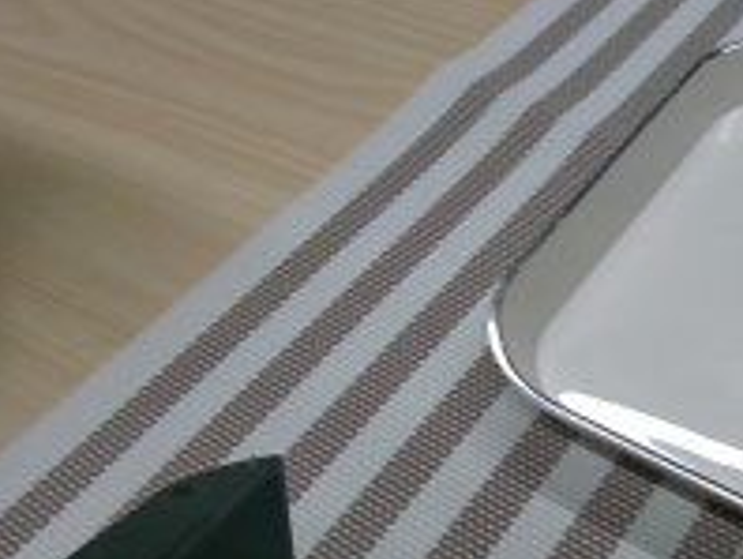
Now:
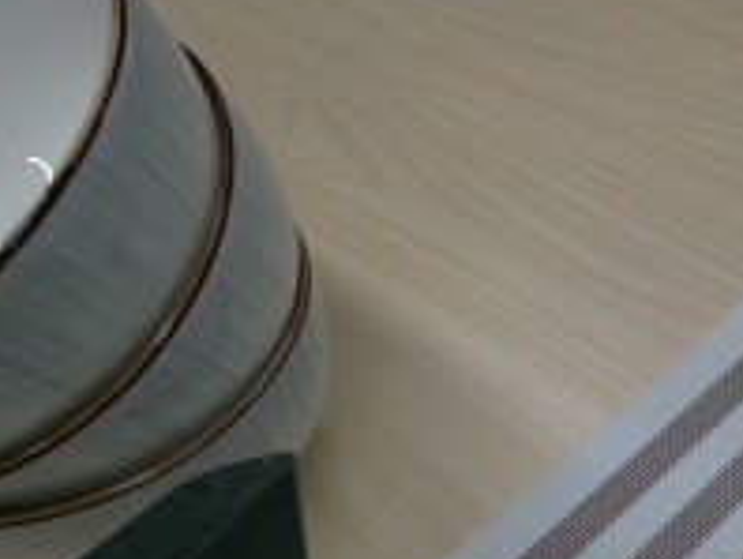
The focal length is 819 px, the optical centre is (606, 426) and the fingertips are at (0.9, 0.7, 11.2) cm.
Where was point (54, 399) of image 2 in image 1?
out of view
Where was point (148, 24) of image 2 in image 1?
out of view
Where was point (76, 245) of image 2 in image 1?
out of view
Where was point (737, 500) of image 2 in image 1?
[429, 246]
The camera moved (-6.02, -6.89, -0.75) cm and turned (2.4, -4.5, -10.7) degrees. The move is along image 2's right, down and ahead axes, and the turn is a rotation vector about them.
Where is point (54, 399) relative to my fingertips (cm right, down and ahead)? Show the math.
Match in image 1: out of view, so can't triangulate
Depth by eye ≈ 14.5 cm
Right of the camera = (x − centre x) × depth ÷ focal length = (54 − 606) × 14.5 ÷ 819 = -9.8 cm
Down from the camera = (y − centre y) × depth ÷ focal length = (399 − 426) × 14.5 ÷ 819 = -0.5 cm
Offset = (right, down, depth) − fingertips = (-9.8, -0.5, 14.5) − (0.9, 0.7, 11.2) = (-10.7, -1.2, 3.3) cm
Would the fingertips close on that exact spot? no
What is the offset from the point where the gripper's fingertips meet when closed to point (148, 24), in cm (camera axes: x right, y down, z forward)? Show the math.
Match in image 1: out of view, so can't triangulate
Depth by eye ≈ 15.0 cm
Right of the camera ≈ -8.5 cm
Down from the camera ≈ -7.5 cm
Offset = (right, down, depth) − fingertips = (-8.5, -7.5, 15.0) − (0.9, 0.7, 11.2) = (-9.4, -8.2, 3.8) cm
Would the fingertips close on that exact spot? no
